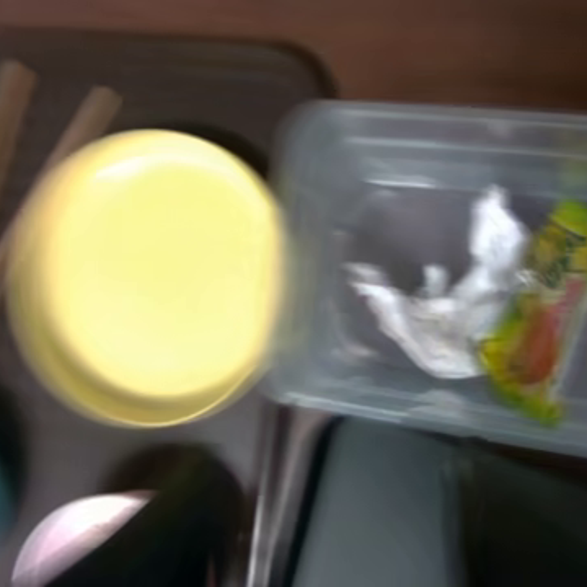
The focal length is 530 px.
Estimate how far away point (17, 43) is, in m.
0.382
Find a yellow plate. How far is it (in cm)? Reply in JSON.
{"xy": [144, 295], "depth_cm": 35.3}
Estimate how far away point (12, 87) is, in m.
0.380
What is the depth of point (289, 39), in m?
0.345
